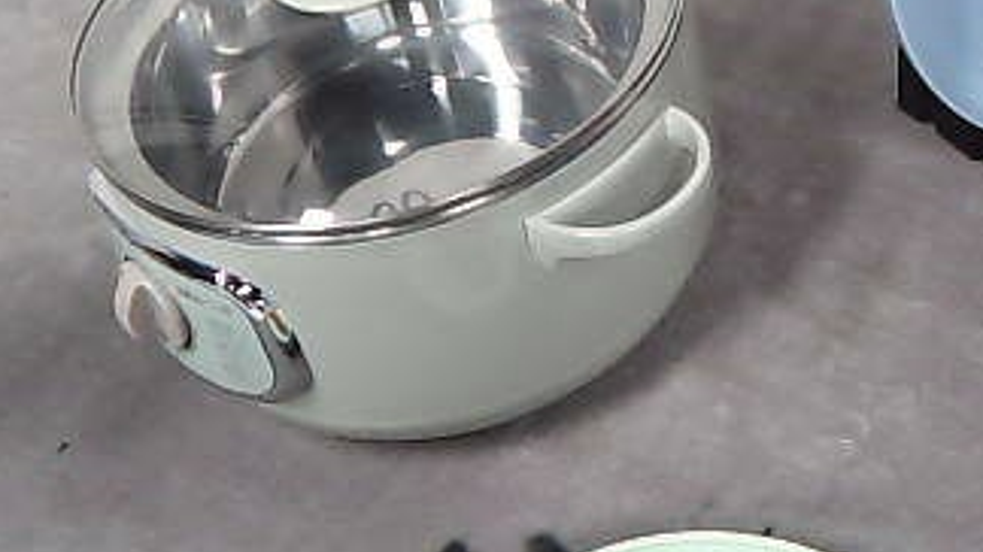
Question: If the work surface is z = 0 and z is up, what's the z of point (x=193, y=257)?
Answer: 11.8 cm

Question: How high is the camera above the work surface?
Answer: 44.9 cm

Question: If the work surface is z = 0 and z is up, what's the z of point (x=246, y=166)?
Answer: 5.7 cm

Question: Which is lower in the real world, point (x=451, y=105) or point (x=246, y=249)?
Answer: Point (x=451, y=105)

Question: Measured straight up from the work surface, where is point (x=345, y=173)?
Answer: 3.0 cm

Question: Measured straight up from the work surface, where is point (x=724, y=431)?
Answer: 0.0 cm

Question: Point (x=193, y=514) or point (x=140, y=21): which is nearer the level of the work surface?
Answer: Point (x=193, y=514)

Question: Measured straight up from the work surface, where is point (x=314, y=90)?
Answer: 6.3 cm

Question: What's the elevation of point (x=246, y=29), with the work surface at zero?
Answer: 9.9 cm

